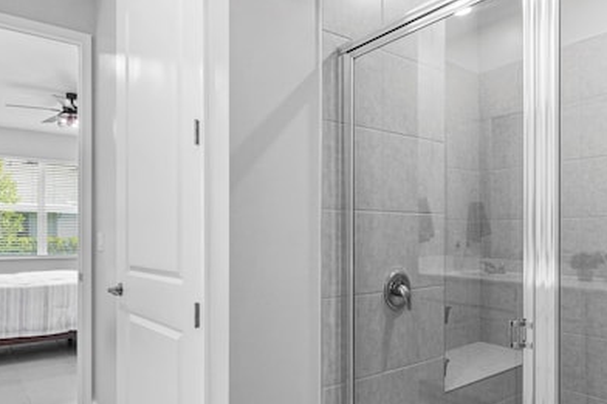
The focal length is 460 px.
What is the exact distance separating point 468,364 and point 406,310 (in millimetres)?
272

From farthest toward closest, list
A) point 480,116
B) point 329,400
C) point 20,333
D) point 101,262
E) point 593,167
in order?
point 20,333, point 101,262, point 329,400, point 480,116, point 593,167

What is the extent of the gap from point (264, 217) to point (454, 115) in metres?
0.66

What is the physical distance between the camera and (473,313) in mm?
1368

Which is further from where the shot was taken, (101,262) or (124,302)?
(101,262)

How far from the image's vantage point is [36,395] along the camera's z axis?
315cm

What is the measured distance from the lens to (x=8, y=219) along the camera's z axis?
6.38 meters

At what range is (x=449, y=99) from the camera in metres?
1.48

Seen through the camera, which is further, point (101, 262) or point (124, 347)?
point (101, 262)

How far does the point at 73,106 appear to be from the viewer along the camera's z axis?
5.04 m

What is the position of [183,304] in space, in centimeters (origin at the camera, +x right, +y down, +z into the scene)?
(-44, 38, 164)

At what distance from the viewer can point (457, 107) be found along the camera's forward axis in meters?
1.45

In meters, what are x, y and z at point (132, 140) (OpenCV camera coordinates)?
(-0.82, -0.29, 2.16)

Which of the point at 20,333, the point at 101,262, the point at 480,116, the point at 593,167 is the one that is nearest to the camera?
the point at 593,167

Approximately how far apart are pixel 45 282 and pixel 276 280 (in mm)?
3834

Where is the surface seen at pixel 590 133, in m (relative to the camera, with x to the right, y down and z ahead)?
(0.67, -0.15, 1.16)

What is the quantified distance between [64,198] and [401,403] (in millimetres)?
6702

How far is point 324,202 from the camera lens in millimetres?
1680

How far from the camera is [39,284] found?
169 inches

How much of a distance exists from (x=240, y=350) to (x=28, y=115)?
232 inches

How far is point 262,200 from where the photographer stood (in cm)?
151

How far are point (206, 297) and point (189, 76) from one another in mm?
800

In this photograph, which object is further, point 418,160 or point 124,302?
point 124,302
